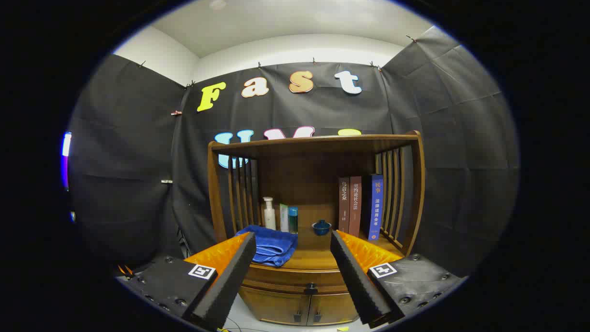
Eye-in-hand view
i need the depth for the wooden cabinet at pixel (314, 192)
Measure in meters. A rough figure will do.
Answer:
~0.69 m
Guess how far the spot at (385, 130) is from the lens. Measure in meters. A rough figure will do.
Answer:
~1.06 m
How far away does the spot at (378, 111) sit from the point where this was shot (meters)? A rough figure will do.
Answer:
~1.08 m
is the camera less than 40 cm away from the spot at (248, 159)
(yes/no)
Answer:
no
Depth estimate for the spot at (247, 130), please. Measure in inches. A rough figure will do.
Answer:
~46 in
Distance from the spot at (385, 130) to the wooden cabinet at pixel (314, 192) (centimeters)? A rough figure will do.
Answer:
~86 cm
